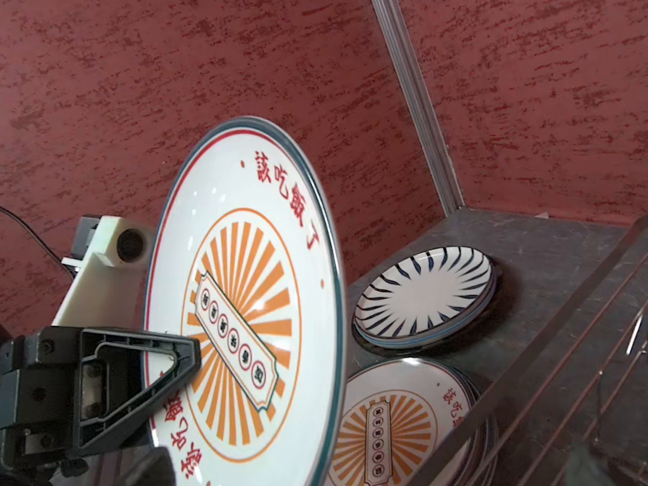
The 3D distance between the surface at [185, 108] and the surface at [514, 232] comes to 575 millimetres.
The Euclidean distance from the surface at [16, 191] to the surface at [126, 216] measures 138 millimetres.
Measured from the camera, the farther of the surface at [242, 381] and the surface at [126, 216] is the surface at [126, 216].
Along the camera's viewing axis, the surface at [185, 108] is 676 millimetres out.
